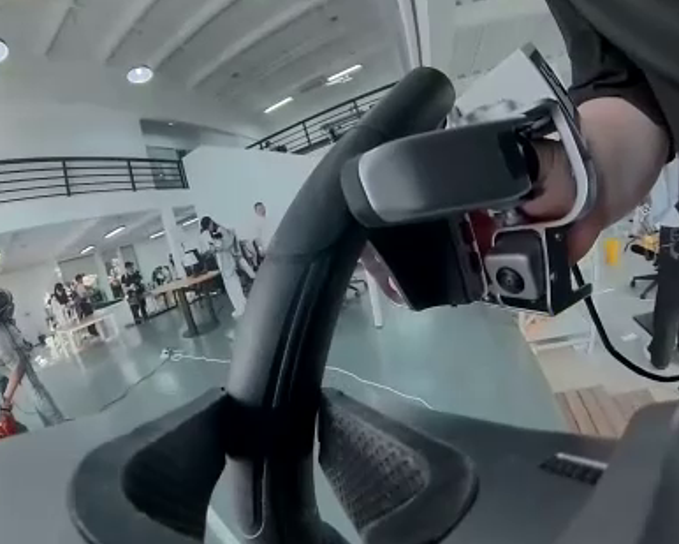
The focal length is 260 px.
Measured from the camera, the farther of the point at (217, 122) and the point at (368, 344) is the point at (217, 122).
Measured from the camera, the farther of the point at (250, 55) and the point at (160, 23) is the point at (250, 55).
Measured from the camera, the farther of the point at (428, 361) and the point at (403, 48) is the point at (403, 48).
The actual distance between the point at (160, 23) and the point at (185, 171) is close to 3.62 m.
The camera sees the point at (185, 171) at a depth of 5.82 m.
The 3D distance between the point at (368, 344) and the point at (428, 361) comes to 0.57 m.
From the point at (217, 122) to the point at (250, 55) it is 2.51 m.
